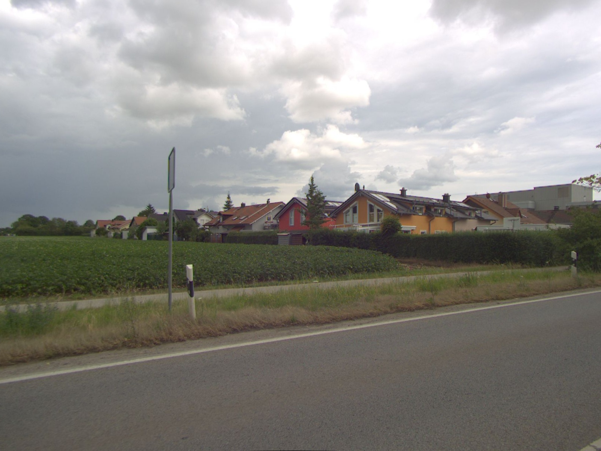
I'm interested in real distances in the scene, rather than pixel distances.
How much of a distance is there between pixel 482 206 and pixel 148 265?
184 feet

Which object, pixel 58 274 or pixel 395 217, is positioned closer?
pixel 58 274

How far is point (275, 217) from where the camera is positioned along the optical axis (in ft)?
205

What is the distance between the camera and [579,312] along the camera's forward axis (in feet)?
23.1

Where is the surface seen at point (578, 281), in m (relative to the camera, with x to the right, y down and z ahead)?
(8.49, 1.65, 11.41)

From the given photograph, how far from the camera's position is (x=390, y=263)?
18.0 meters

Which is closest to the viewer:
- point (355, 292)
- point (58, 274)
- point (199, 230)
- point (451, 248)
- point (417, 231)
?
point (355, 292)

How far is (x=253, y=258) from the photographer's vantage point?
1661 centimetres

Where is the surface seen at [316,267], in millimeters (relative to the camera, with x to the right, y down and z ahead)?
(698, 1722, 15872)

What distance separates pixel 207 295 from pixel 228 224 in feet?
188

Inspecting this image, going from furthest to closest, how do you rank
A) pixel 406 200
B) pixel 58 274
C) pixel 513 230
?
pixel 406 200 → pixel 513 230 → pixel 58 274

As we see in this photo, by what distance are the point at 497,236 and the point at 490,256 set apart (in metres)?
1.20

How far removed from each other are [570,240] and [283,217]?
121 ft

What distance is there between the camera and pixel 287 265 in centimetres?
1505

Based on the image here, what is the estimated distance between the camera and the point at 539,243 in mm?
23054

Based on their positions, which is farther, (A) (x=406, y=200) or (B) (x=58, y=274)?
(A) (x=406, y=200)

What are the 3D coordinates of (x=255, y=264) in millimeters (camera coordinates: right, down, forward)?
(-1776, 1492, 14614)

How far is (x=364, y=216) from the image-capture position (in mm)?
39456

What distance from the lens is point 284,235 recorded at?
4172 centimetres

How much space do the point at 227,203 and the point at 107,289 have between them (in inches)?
2654

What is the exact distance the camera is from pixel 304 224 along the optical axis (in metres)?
47.5

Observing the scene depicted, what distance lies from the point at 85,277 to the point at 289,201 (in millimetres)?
38554

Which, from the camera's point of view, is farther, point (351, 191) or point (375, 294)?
point (351, 191)
